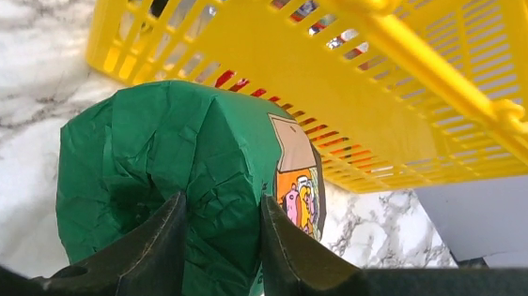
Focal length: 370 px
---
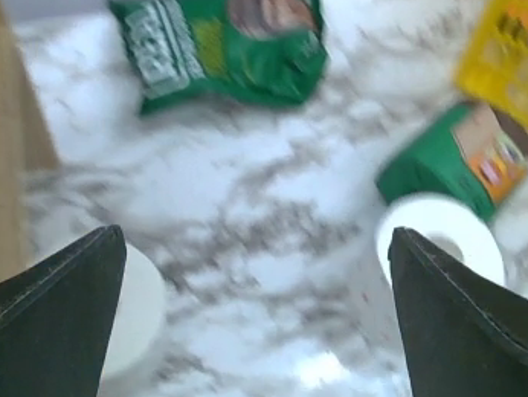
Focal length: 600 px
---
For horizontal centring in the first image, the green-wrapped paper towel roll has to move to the right.
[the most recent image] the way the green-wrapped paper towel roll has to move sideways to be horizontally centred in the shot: left.
